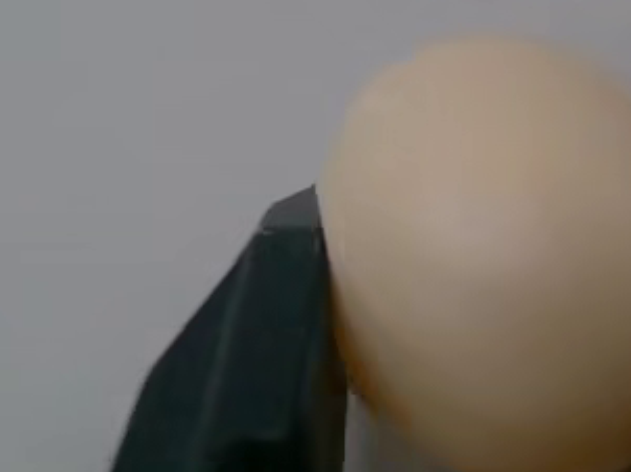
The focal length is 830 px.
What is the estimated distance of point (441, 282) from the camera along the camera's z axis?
0.219 feet

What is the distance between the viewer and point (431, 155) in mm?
70

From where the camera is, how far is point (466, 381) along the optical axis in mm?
68

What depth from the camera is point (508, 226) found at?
0.214ft

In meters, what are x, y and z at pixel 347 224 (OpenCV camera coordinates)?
(0.003, -0.001, 0.075)

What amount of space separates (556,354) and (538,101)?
0.073 ft

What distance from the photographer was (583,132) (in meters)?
0.069

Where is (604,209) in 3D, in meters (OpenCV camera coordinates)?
(0.024, -0.002, 0.066)

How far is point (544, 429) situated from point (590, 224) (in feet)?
0.057

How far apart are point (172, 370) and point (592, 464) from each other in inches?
1.44

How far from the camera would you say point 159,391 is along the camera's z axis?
0.068m

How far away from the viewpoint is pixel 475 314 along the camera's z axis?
0.066 metres

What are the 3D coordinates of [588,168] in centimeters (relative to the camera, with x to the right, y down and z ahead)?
(2.3, -0.6, 6.7)

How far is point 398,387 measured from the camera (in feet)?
0.238

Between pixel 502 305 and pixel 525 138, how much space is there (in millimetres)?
14

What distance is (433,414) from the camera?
0.071m

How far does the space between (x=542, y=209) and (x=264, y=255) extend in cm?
2.6
